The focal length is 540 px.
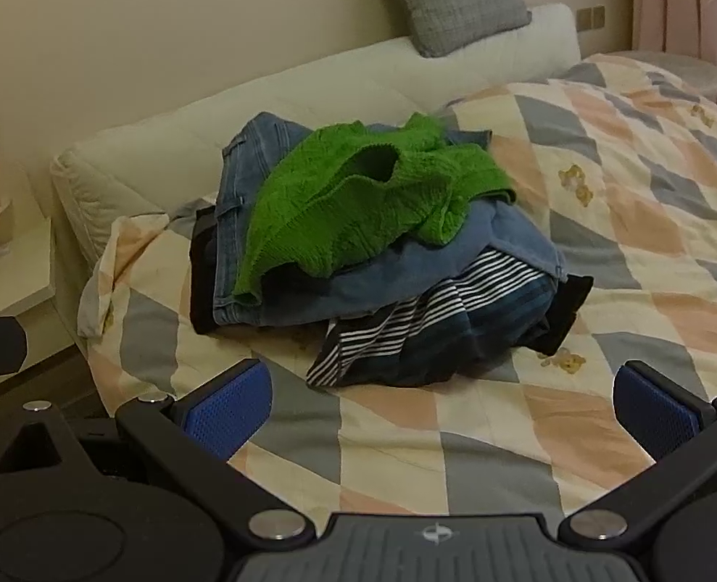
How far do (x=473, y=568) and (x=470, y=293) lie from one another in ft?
2.056

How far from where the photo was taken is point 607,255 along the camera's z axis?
809 millimetres

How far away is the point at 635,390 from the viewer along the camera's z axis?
0.111 m

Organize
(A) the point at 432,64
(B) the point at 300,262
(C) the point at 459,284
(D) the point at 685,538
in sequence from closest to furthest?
(D) the point at 685,538, (B) the point at 300,262, (C) the point at 459,284, (A) the point at 432,64

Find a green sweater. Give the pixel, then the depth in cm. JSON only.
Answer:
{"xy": [365, 202], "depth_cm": 58.5}

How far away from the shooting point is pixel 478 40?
1279mm

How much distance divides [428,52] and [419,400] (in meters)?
0.934

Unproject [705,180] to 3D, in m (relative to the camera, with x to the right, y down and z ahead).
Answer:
(0.678, -0.212, 0.890)

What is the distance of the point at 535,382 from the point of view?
25.57 inches

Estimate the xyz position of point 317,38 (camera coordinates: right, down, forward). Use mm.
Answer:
(-116, -620, 1234)

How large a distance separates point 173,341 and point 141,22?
0.741m

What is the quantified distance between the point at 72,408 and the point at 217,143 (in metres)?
0.775

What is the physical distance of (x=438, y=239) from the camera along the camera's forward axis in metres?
0.632

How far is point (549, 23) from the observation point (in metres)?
1.393

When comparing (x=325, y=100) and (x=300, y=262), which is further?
(x=325, y=100)

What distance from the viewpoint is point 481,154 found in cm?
75.5

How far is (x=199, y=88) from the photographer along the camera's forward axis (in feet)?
3.790

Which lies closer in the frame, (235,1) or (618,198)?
(618,198)
